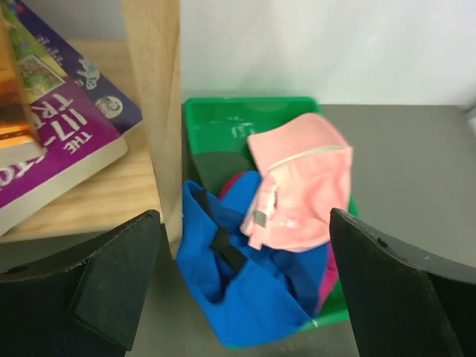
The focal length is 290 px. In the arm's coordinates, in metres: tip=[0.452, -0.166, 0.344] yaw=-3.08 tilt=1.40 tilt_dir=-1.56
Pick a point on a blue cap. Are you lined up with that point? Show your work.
Blue cap: pixel (245, 286)
Spot straight below the gripper: (205, 279)
Error right in the picture ≈ 0.044 m
Error up in the picture ≈ -0.003 m
Picture right, in the arm's axes = (cos(yaw), sin(yaw)) = (cos(-3.08), sin(-3.08)) = (-0.998, -0.062)
Picture up, in the arm's axes = (-sin(yaw), cos(yaw)) = (0.062, -0.998)
Move = error right × picture right + error up × picture up = 0.044 × (-0.998, -0.062) + (-0.003) × (0.062, -0.998) = (-0.044, 0.000) m
Goal = tip + move = (0.452, -0.166) + (-0.044, 0.000) = (0.408, -0.166) m
Length of the move = √((-0.044)² + 0.000²) = 0.044 m
Lined up (within 0.02 m)? 0.044 ≥ 0.02, so no
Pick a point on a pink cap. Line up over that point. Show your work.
Pink cap: pixel (301, 186)
Spot straight below the gripper: (205, 279)
Error right in the picture ≈ 0.160 m
Error up in the picture ≈ 0.174 m
Picture right, in the arm's axes = (cos(yaw), sin(yaw)) = (cos(-3.08), sin(-3.08)) = (-0.998, -0.062)
Picture up, in the arm's axes = (-sin(yaw), cos(yaw)) = (0.062, -0.998)
Move = error right × picture right + error up × picture up = 0.160 × (-0.998, -0.062) + 0.174 × (0.062, -0.998) = (-0.149, -0.184) m
Goal = tip + move = (0.452, -0.166) + (-0.149, -0.184) = (0.303, -0.350) m
Length of the move = √((-0.149)² + (-0.184)²) = 0.237 m
Lined up before moving (within 0.02 m)? 0.237 ≥ 0.02, so no
